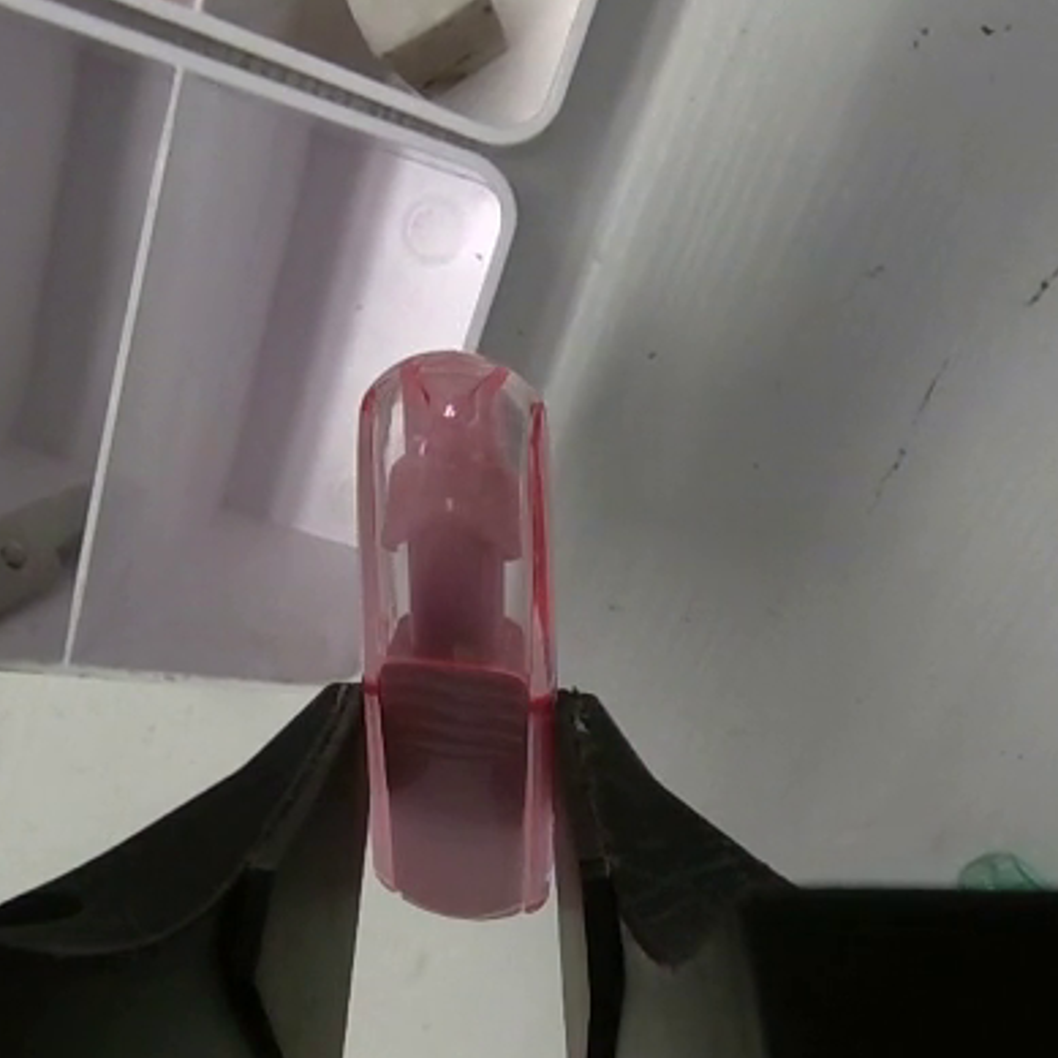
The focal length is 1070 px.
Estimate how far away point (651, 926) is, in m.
0.07
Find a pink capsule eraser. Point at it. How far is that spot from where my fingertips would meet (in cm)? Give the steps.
Where the fingertips would meet: pixel (463, 715), depth: about 14.9 cm
Pink capsule eraser: pixel (452, 433), depth: about 11.6 cm
Ahead = object depth - fingertip depth = 11.6 - 14.9 = -3.3 cm
Right of the fingertips: about 0.0 cm
Down from the fingertips: about -3.4 cm
Total distance = sqrt(ahead^2 + right^2 + down^2) = sqrt((-3.3)^2 + 0.0^2 + (-3.4)^2) = 4.7 cm
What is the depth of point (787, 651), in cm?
26.4
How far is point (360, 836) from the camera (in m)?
0.14
